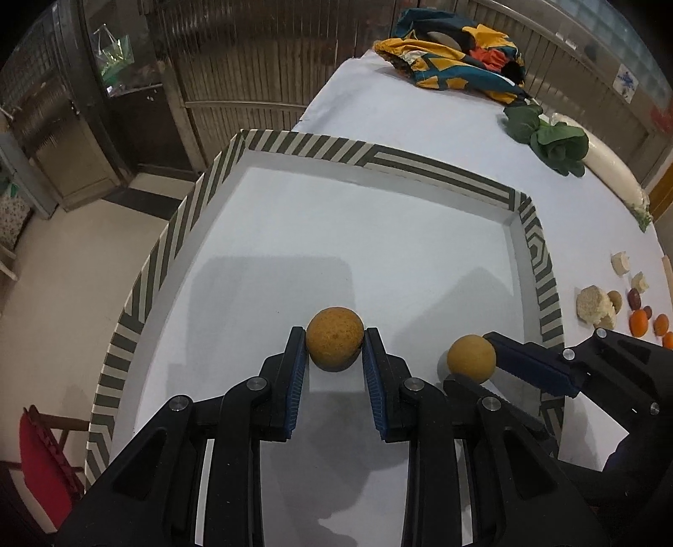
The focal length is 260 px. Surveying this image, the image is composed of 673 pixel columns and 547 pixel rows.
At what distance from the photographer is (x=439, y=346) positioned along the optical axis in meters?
0.131

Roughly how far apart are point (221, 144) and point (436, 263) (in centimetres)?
99.6

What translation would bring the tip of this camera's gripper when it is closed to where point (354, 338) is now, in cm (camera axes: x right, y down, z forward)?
(1.0, -0.7, -2.0)

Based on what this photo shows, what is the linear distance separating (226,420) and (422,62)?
0.452 m

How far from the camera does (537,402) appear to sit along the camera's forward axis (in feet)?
0.323

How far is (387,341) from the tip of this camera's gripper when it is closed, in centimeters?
2.9

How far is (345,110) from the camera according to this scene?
24.8 cm

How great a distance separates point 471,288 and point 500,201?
0.079 metres

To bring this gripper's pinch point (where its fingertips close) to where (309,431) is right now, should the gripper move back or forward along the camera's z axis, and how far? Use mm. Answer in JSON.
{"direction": "back", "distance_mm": 22}

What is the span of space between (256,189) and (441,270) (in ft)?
0.459

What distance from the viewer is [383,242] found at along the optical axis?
0.527ft

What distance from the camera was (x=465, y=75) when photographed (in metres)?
0.270

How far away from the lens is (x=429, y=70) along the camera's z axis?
28.1cm

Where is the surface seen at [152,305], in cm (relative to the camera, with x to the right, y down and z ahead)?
(-9.8, 1.6, 11.5)

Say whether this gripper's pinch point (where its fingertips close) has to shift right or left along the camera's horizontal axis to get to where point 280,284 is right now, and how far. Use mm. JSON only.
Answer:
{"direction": "left", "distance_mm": 30}

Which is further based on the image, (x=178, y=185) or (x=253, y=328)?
(x=178, y=185)

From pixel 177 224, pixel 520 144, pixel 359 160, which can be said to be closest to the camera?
pixel 177 224

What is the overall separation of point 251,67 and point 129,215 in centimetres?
118.5

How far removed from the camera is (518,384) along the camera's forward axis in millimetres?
118

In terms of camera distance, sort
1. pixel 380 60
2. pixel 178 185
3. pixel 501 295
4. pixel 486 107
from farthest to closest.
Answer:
1. pixel 178 185
2. pixel 380 60
3. pixel 486 107
4. pixel 501 295

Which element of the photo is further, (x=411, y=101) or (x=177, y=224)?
(x=411, y=101)

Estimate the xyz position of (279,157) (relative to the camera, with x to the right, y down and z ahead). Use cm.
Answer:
(-4.1, -9.0, 18.1)

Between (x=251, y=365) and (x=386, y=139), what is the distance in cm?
22.1

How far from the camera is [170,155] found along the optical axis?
43.63 inches

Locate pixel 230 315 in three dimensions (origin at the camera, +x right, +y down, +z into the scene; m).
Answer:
(-0.056, 0.022, 0.133)

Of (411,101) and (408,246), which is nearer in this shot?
(408,246)

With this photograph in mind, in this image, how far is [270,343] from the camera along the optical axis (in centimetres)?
12.8
